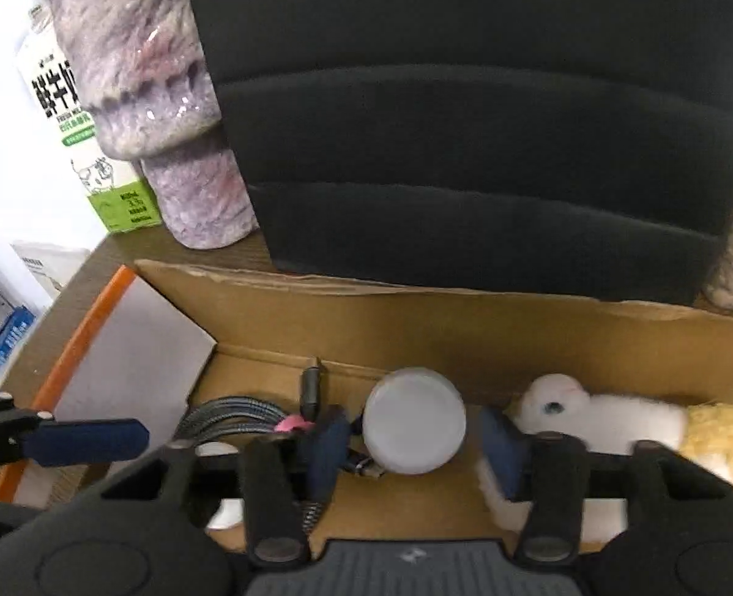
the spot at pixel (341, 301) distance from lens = 18 cm
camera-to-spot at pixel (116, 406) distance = 19 cm
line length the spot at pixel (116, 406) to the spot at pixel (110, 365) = 2 cm
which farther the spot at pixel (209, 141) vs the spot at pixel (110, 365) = The spot at pixel (209, 141)
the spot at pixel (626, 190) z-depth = 17 cm
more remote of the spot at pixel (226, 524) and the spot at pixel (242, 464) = The spot at pixel (226, 524)
